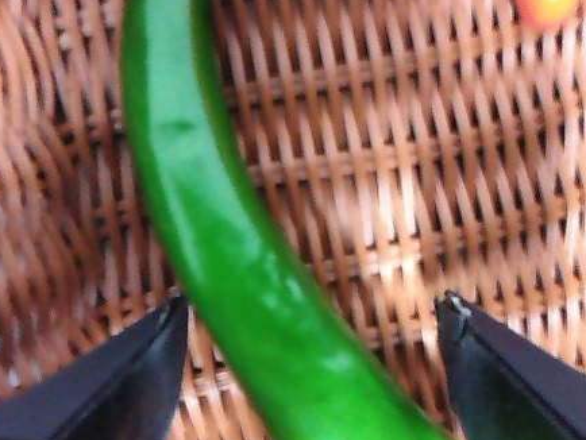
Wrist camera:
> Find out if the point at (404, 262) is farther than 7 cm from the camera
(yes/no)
Yes.
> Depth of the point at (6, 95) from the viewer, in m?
Close to 0.130 m.
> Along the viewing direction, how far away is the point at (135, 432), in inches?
Roughly 4.1 in from the viewpoint.
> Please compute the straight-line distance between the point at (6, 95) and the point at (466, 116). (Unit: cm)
Around 10.2 cm, point to point.
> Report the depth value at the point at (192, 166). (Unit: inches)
Somewhere near 4.7 in.
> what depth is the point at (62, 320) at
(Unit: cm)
I'd estimate 13.9 cm.
